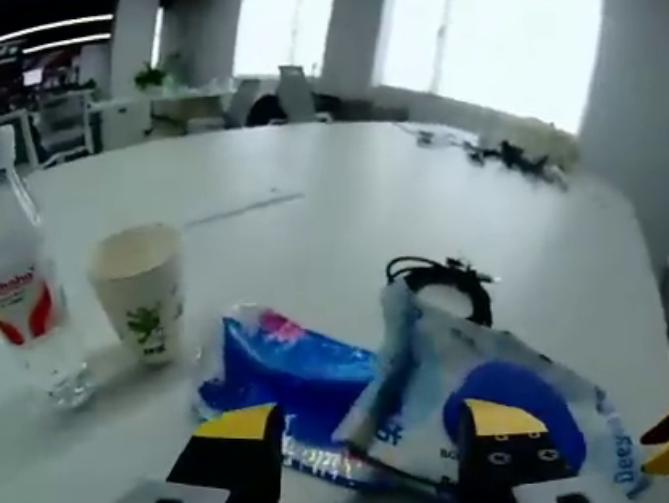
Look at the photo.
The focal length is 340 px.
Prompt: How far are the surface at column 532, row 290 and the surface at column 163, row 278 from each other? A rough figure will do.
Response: 0.4 m.

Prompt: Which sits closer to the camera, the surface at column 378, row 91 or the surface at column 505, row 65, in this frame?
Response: The surface at column 505, row 65.

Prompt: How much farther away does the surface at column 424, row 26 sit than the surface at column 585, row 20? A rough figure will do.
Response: 0.8 m.

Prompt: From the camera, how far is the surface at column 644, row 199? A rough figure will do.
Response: 1.5 m.

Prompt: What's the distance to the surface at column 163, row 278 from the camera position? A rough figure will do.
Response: 0.2 m.

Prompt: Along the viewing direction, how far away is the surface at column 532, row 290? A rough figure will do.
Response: 0.3 m.

